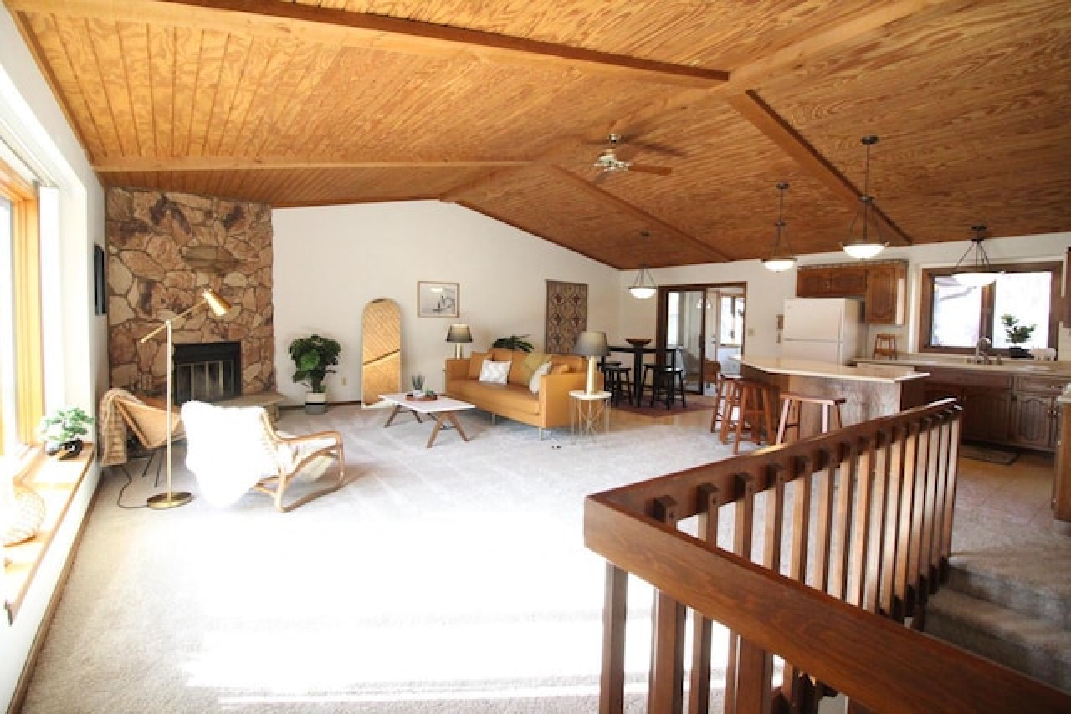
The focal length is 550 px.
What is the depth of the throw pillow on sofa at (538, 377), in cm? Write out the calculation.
Edge pixels: (548, 361), (531, 393)
Real size ≈ 39.7 cm
Size in the image = √((548 − 531)² + (393 − 361)²) = 36 px
Depth = focal length × real size / size in the image = 550 × 39.7 / 36 = 606.5 cm
